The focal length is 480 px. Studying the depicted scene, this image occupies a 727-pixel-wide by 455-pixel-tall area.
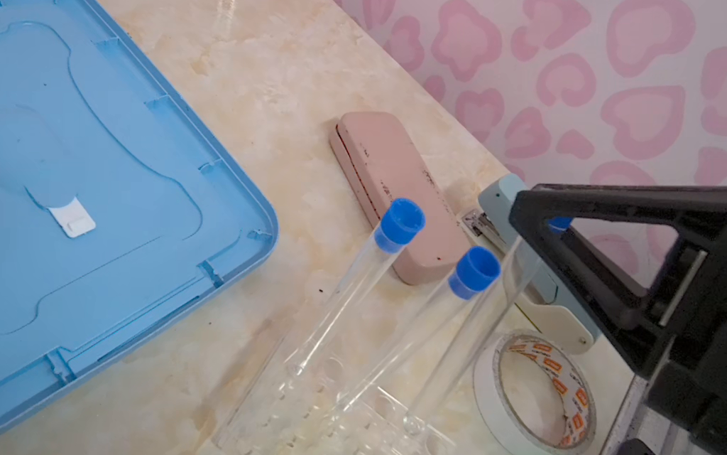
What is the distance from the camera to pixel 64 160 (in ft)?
1.059

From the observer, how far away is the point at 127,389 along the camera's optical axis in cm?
26.5

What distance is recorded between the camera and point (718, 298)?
0.164 meters

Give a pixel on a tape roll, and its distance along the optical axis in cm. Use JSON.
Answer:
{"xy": [538, 395], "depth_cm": 39.1}

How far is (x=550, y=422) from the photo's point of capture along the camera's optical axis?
0.381 m

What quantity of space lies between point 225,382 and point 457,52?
1.557 feet

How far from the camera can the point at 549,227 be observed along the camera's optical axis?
21.7 cm

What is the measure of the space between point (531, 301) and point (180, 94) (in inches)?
13.42

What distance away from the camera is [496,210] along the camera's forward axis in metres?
0.422

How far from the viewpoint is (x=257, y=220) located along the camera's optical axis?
0.366 metres

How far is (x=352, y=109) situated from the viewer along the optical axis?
50.4 centimetres

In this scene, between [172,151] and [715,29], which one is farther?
[715,29]

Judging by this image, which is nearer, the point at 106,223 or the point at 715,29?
the point at 106,223

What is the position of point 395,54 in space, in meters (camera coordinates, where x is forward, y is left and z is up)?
(0.660, -0.037, 0.218)

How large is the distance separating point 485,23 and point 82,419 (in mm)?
544

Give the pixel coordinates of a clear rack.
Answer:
(339, 445)

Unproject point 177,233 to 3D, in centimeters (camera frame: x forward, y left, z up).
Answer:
(33.0, 13.5, -0.4)

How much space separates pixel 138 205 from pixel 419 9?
17.28 inches
